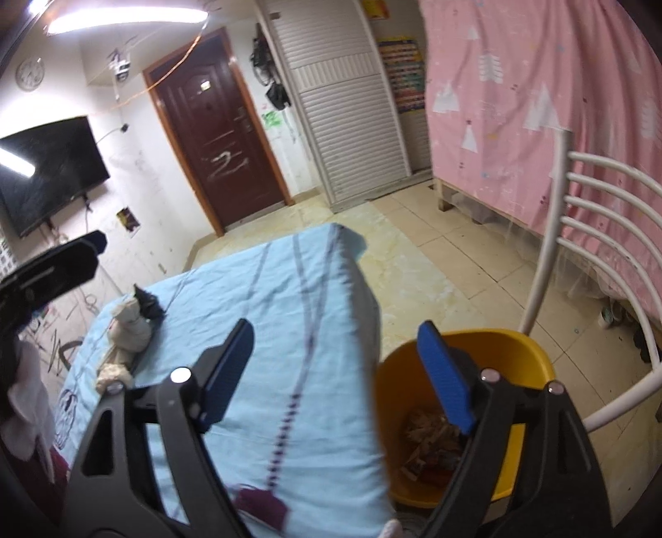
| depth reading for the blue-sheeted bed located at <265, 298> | 0.28 m |
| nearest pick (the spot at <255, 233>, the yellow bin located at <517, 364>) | the yellow bin located at <517, 364> |
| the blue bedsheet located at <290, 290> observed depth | 0.27 m |
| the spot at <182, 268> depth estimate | 2.12 m |
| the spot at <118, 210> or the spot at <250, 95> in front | the spot at <118, 210> |
